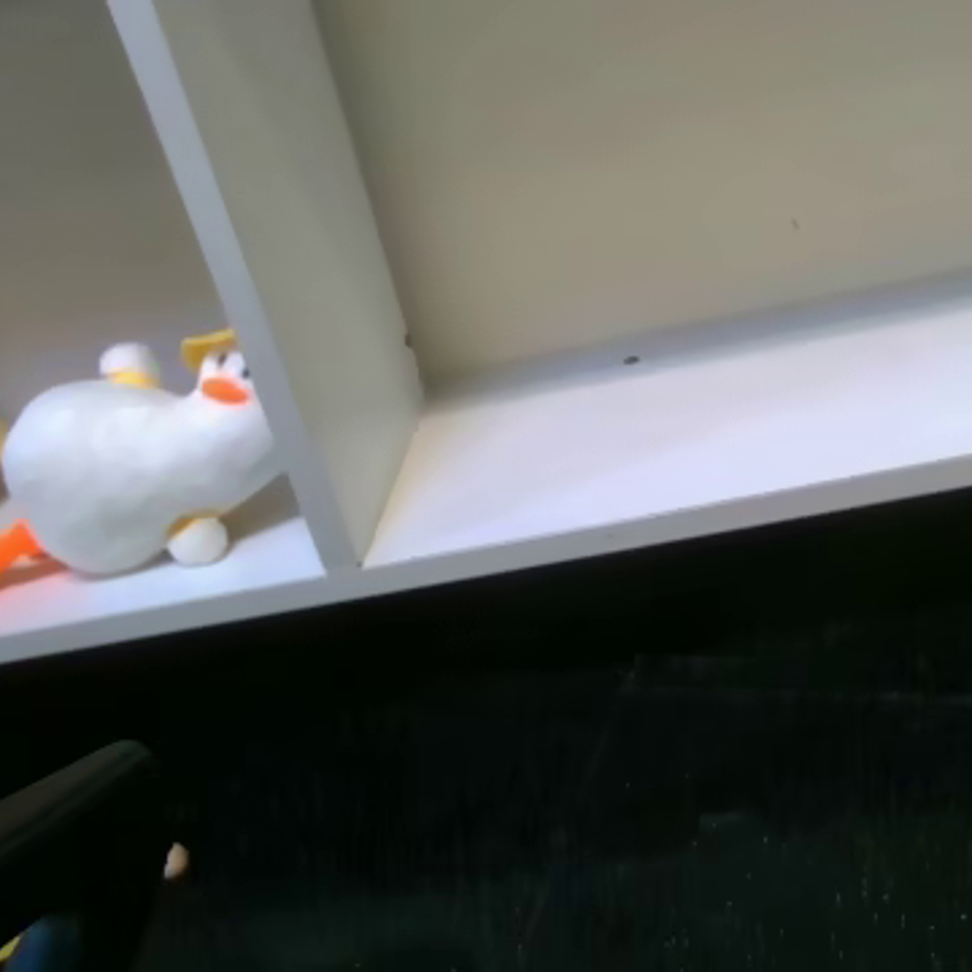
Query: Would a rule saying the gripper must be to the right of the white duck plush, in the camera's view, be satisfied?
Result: yes
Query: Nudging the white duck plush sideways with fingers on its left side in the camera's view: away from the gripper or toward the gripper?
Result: toward the gripper
